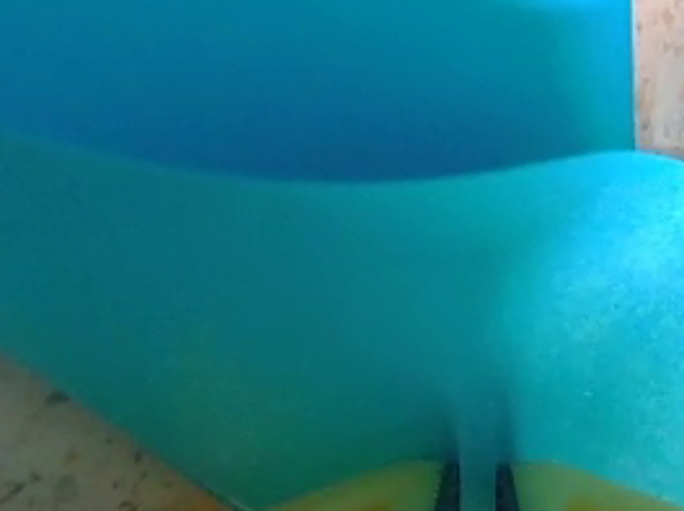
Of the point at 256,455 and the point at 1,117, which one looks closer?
the point at 1,117

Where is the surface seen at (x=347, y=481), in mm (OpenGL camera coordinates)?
(1, -19, -87)

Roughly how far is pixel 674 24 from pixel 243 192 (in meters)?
0.06

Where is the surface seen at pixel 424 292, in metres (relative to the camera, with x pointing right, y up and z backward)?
(0.007, -0.003, -0.082)

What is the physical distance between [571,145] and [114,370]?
0.05 metres

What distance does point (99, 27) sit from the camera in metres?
0.06

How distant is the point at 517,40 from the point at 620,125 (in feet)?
0.07

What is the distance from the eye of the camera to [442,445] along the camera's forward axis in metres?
0.09

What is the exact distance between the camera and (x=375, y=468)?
8.7cm

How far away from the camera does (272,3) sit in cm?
6.7

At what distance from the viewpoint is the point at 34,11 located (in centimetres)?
5.9

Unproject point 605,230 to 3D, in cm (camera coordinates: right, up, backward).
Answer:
(2.4, 0.2, -9.0)

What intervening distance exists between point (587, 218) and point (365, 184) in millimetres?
24

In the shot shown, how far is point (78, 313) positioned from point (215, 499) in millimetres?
24

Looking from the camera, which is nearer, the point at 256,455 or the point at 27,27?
the point at 27,27

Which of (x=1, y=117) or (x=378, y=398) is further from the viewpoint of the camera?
(x=378, y=398)

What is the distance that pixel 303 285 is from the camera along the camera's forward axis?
7.6 centimetres

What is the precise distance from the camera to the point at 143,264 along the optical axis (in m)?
0.07

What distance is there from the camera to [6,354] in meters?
0.07

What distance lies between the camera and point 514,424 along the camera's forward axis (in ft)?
0.31
